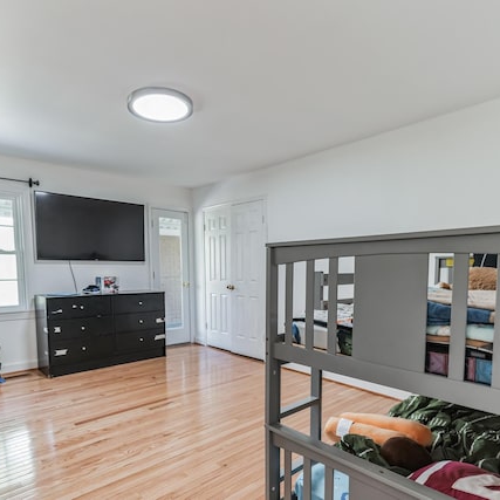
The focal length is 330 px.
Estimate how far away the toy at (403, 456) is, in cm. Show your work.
Opposite edges: (381, 445), (432, 461)
True span ~ 18.9 cm
Apparent span = sqrt((432 - 381)**2 + (461 - 445)**2) = 53 px
Distance from the camera = focal length * true span / apparent span = 330 * 18.9 / 53 = 117.7 cm
